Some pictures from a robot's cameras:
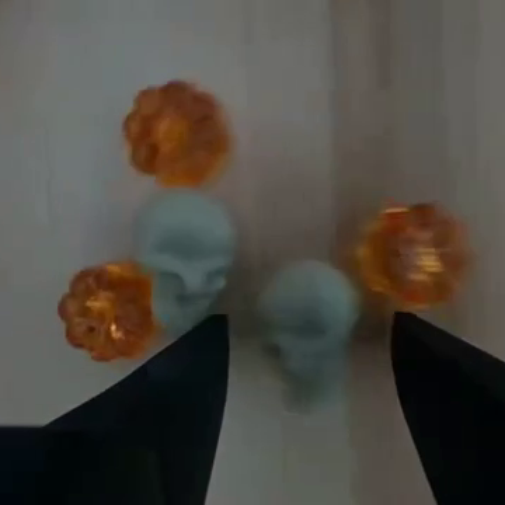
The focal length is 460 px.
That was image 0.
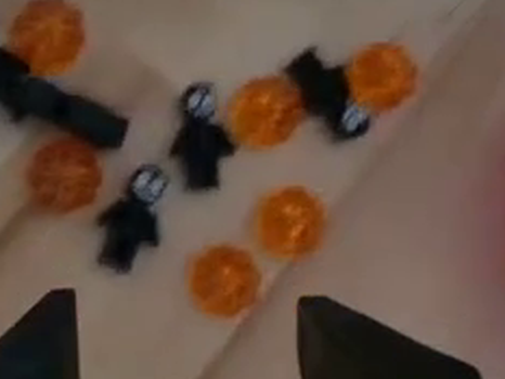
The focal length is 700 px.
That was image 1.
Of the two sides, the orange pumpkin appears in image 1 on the left.
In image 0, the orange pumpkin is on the left.
